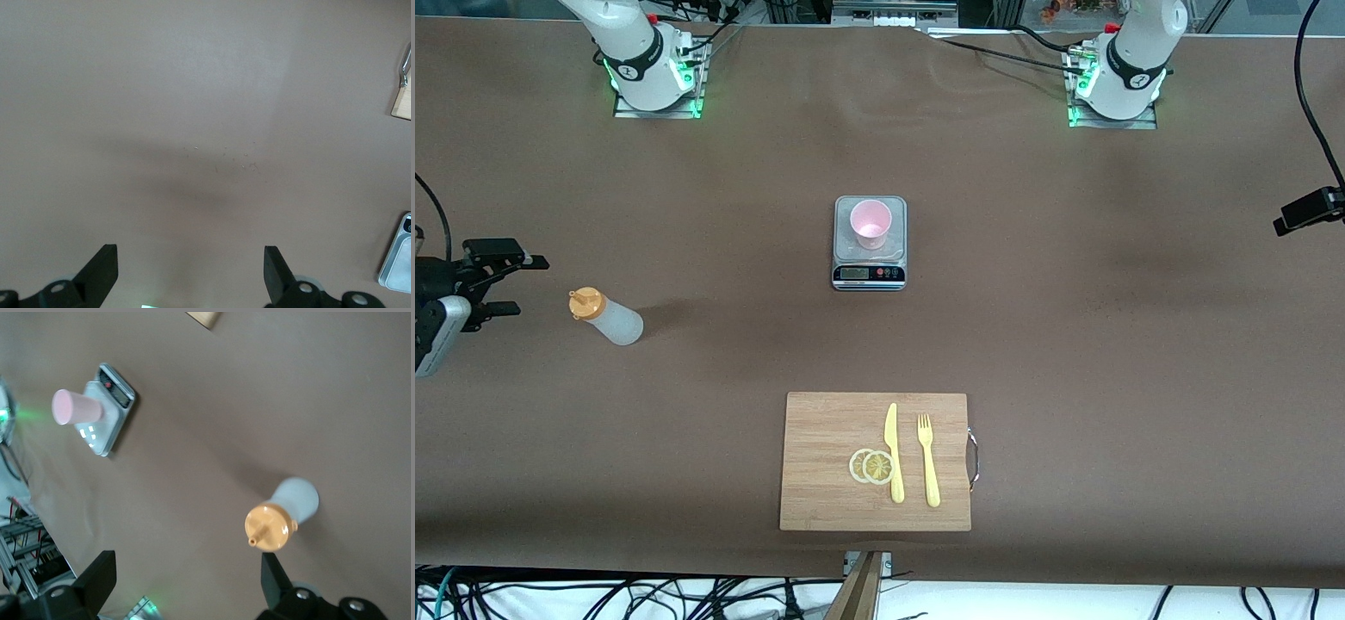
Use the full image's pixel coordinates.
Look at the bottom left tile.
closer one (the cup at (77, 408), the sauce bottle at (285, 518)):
the sauce bottle
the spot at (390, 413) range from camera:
13.3 inches
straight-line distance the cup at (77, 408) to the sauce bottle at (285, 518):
19.4 inches
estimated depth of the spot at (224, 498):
19.5 inches
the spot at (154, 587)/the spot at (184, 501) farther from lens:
the spot at (154, 587)
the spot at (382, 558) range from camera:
14.4 inches
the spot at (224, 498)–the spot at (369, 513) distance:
9.6 inches
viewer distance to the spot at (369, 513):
14.4 inches
